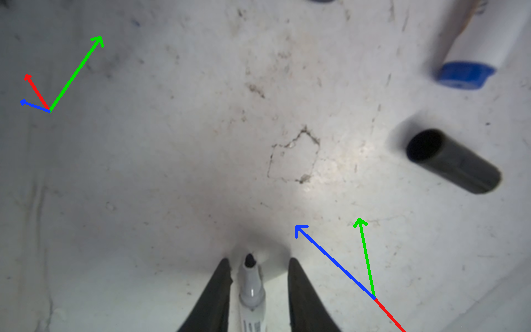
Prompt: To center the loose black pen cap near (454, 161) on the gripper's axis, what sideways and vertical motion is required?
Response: Right: 7.3 cm, up: 5.7 cm.

